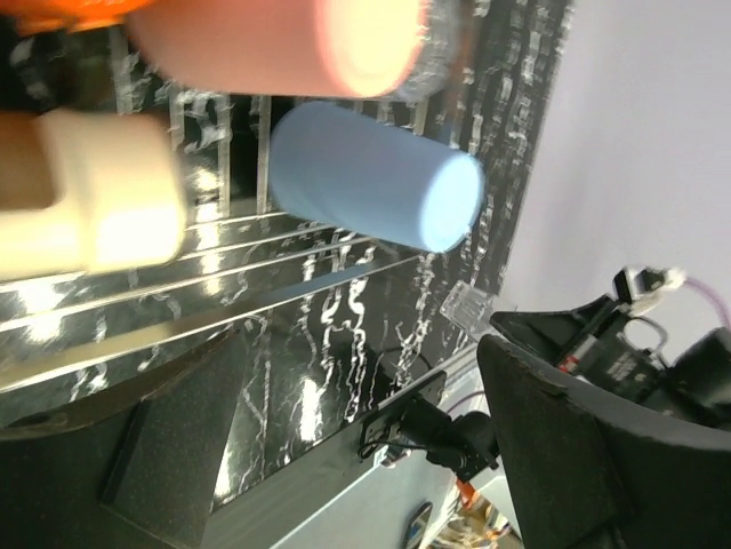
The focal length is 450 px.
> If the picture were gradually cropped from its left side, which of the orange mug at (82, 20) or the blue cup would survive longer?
the blue cup
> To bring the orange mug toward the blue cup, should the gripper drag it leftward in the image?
no
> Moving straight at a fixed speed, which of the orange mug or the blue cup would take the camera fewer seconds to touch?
the orange mug
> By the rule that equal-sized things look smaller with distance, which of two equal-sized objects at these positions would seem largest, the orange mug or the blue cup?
the orange mug
